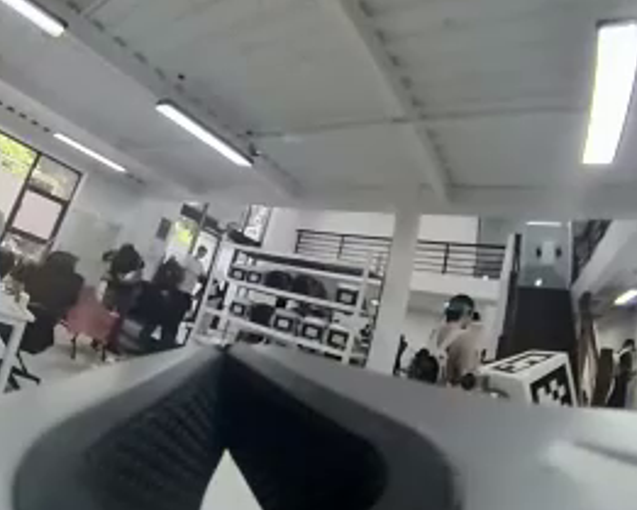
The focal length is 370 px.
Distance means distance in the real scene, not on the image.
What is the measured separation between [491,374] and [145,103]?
12.976ft

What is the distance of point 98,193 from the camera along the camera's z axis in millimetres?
4882

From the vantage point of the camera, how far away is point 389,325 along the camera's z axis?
3.99 m

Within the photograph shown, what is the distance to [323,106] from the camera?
294.3 cm

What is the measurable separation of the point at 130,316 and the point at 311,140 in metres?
3.10

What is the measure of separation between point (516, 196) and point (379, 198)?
1463 millimetres

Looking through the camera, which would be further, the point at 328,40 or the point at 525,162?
the point at 525,162

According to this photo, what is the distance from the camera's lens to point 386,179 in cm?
418.0

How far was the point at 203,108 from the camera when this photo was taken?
10.841 ft

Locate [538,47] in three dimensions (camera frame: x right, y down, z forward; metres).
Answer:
(1.370, -1.121, 1.906)

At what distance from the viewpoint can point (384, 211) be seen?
429.4 centimetres

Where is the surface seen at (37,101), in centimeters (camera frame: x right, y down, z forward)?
(-328.9, -173.6, 323.5)

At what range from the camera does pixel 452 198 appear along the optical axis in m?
3.99

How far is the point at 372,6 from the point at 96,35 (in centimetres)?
214.5

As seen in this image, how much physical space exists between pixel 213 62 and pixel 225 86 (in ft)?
1.09

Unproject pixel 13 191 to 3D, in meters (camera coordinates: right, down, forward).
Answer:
(-4.883, -0.823, 4.564)

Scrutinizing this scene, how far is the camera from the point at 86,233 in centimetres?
486.0

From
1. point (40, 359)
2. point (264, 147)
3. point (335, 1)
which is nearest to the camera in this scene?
point (335, 1)

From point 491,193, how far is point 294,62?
2517 millimetres

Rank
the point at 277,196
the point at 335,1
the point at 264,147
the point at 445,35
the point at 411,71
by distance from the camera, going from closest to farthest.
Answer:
1. the point at 335,1
2. the point at 445,35
3. the point at 411,71
4. the point at 264,147
5. the point at 277,196

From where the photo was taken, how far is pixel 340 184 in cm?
455.1

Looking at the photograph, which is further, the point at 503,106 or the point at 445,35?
the point at 503,106

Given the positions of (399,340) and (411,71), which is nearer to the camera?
(411,71)
